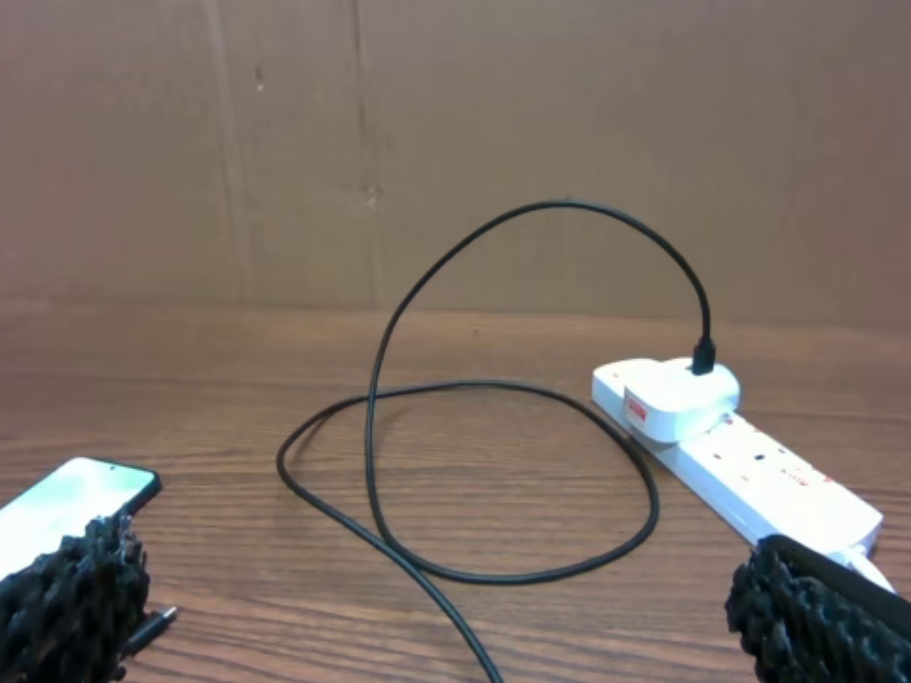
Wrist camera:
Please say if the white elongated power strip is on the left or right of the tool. right
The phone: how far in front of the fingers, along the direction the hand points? 23.6cm
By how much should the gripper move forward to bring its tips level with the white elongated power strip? 20.0cm
